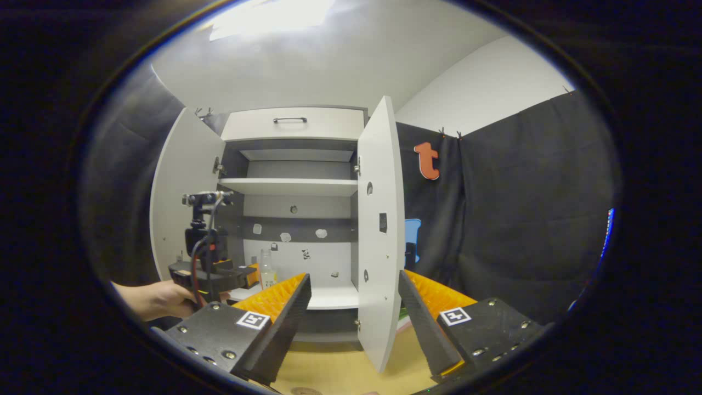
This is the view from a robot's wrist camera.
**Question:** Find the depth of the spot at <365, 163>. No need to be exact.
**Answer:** The spot at <365, 163> sits about 47 cm away.

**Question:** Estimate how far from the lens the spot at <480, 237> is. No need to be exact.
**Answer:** Maybe 88 cm.

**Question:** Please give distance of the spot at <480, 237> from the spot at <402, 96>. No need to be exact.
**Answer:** 227 cm

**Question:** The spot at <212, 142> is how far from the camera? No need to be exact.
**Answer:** 37 cm, roughly.

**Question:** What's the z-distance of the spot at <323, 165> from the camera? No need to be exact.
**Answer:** Somewhere near 81 cm.

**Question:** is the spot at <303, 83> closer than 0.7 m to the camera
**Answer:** no

